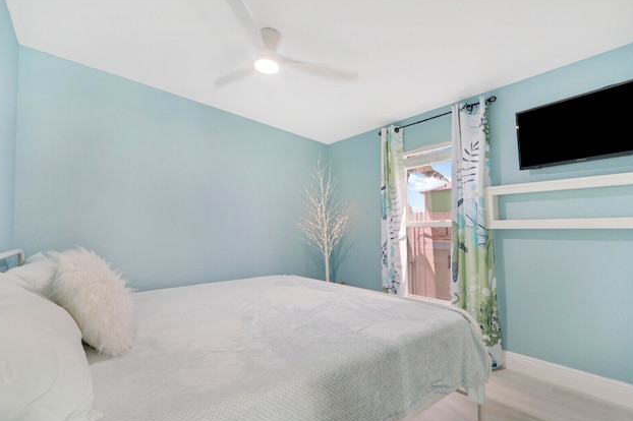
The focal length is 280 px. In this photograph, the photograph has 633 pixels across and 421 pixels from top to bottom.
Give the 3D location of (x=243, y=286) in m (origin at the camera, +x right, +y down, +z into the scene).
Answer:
(-0.61, 0.64, 2.36)

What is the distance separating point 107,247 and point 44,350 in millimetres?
2064

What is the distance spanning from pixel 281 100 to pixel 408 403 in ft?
8.90

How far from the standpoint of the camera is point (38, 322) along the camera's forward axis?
0.69 m

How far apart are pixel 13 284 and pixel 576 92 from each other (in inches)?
132

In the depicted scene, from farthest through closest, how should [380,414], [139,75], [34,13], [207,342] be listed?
[139,75] → [34,13] → [207,342] → [380,414]

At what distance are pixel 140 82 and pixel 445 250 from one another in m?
3.48

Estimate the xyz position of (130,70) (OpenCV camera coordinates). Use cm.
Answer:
(-160, -120, 241)

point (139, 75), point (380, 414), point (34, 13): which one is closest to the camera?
point (380, 414)

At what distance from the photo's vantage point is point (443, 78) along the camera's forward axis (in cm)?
236

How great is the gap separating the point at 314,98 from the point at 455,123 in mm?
1374

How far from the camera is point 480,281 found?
238 centimetres

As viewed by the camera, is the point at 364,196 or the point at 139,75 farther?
the point at 364,196

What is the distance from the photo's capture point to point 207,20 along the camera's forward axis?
75.3 inches

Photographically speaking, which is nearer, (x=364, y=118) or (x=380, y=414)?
(x=380, y=414)

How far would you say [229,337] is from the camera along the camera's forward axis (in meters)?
1.23

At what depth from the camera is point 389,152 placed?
10.4ft

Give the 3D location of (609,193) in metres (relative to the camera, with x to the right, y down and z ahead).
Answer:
(1.99, -0.11, 1.89)

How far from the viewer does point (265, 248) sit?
3294mm

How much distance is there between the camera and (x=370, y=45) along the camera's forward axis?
6.62 feet

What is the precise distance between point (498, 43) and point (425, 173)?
4.74 ft

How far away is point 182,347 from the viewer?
1.13 m

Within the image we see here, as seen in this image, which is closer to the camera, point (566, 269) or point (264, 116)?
point (566, 269)
